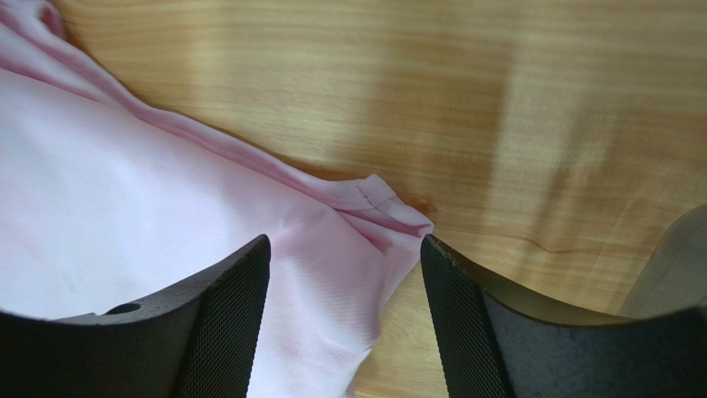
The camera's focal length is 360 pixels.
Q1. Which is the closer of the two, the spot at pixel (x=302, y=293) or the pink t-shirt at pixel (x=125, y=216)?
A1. spot at pixel (x=302, y=293)

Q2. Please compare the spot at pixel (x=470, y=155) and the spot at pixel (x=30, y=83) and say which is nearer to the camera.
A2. spot at pixel (x=470, y=155)

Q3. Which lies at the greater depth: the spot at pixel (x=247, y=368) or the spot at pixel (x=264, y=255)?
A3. spot at pixel (x=264, y=255)

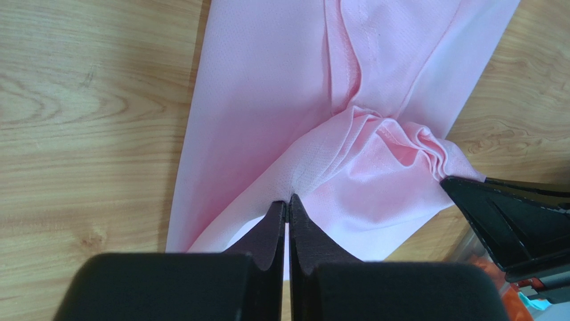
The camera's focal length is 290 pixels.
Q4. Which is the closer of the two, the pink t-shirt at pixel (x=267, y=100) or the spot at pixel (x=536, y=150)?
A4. pink t-shirt at pixel (x=267, y=100)

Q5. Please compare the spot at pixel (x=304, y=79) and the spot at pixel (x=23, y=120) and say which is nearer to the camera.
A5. spot at pixel (x=23, y=120)

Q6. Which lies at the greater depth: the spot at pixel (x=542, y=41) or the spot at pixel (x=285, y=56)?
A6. spot at pixel (x=542, y=41)

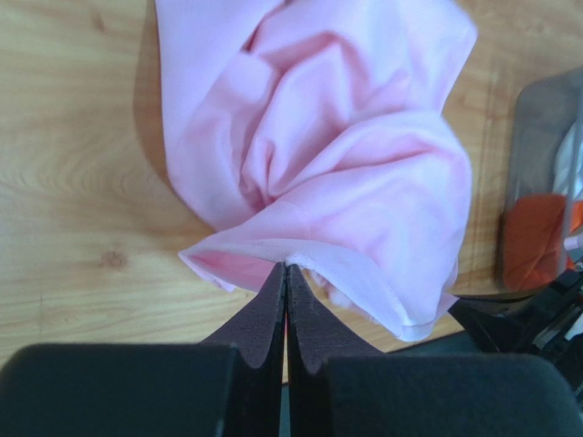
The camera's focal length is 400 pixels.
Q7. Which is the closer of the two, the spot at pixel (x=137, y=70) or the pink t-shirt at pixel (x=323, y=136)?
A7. spot at pixel (x=137, y=70)

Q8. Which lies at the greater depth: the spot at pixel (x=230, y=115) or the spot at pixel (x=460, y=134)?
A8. spot at pixel (x=460, y=134)

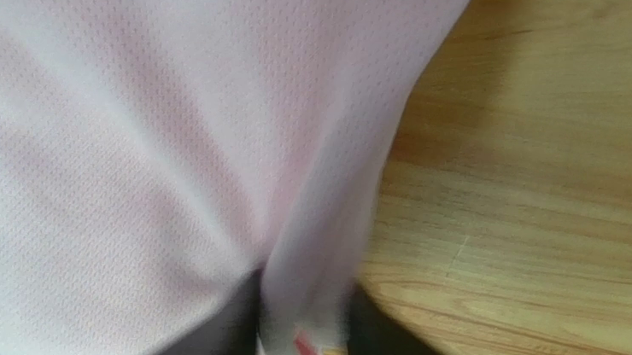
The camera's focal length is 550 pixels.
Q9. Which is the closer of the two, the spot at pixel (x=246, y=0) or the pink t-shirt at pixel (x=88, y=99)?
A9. spot at pixel (x=246, y=0)

